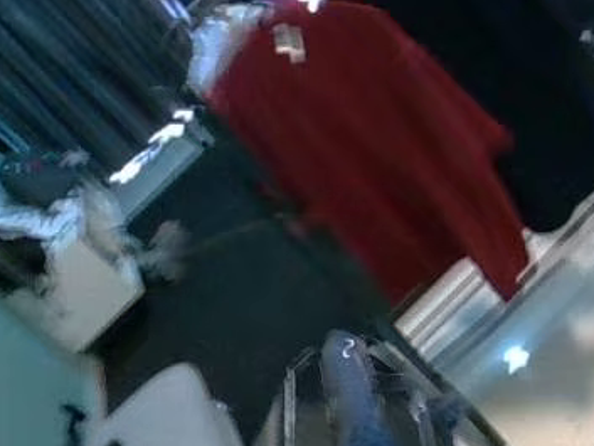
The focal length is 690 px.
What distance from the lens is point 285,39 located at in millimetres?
1091

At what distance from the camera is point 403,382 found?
88 mm

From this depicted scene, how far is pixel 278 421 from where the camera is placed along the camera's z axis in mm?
83

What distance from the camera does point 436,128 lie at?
1.100 metres
